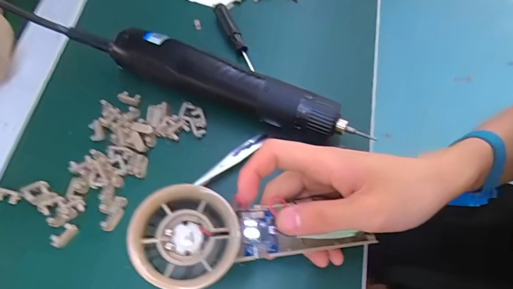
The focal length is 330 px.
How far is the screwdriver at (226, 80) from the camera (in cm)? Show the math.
Edge pixels: (115, 36), (373, 140)
Real span across the view ≈ 23.2 cm
Apparent span = √((373 − 115)² + (140 − 36)²) = 278 px
Depth = focal length × real span ÷ apparent span = 330 × 23.2 ÷ 278 = 27.5 cm
